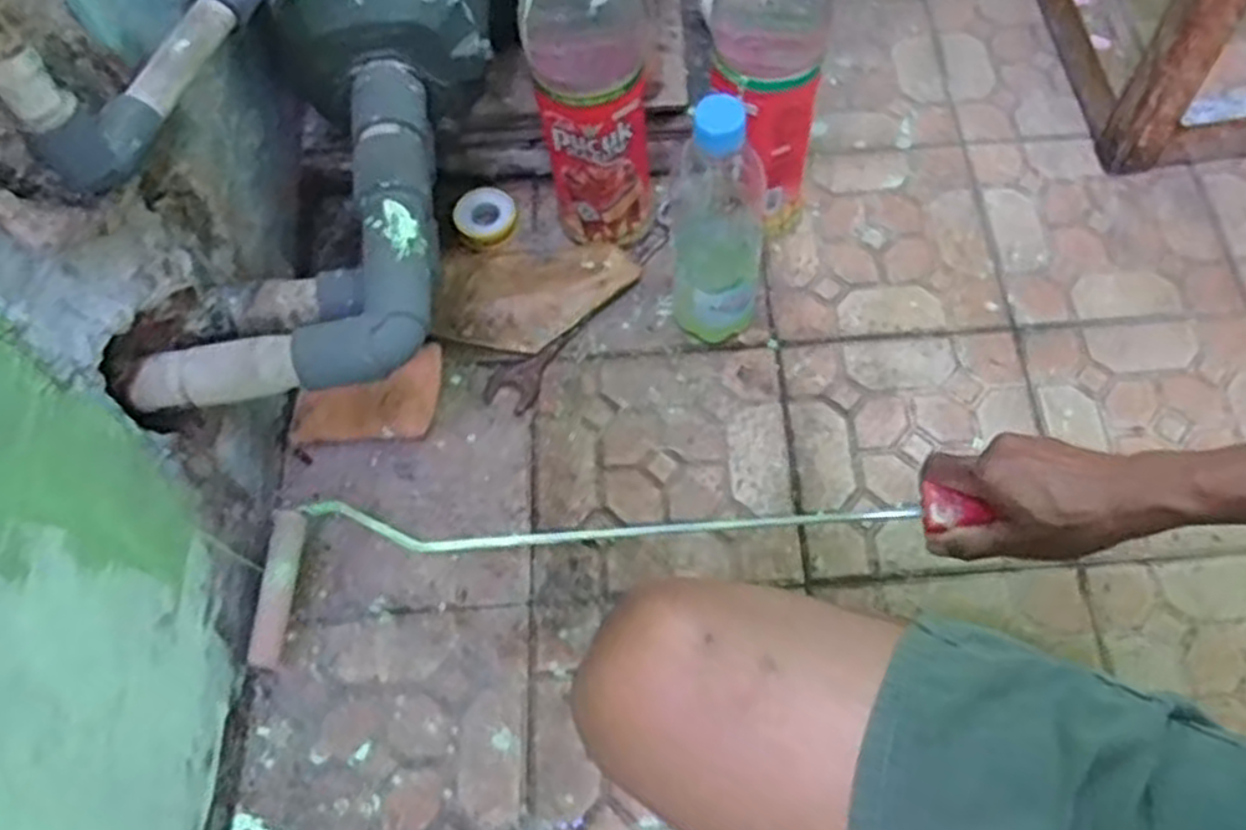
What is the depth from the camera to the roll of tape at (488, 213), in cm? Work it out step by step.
Opposite edges: (452, 217), (518, 217)
Real size across the line of sight ≈ 5.8 cm
Size in pixels = 518 - 452 = 66 px
Focal length ≈ 920 px
Depth = focal length · real size / size in pixels = 920 · 5.8 / 66 = 80.8 cm
